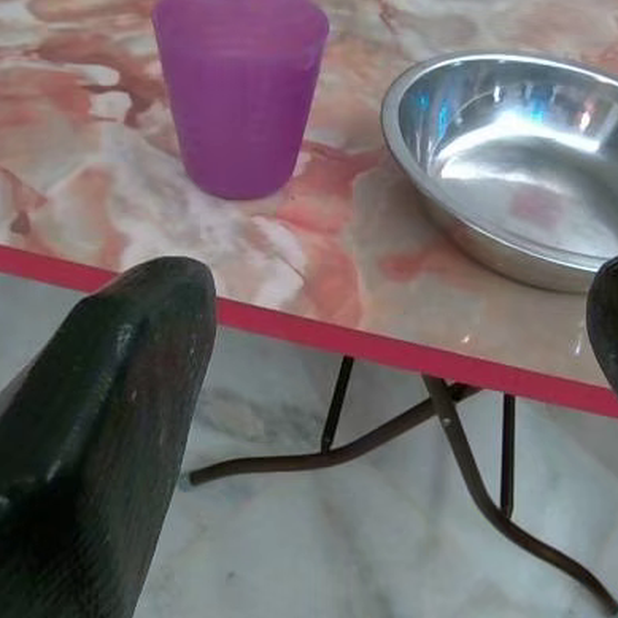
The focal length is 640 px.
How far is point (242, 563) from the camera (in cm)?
85.4
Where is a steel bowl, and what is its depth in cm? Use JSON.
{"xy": [555, 167], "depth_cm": 34.6}
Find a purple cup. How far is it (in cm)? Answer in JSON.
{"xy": [248, 135], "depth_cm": 27.4}
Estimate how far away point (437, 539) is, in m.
0.91
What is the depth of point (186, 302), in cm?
8.9
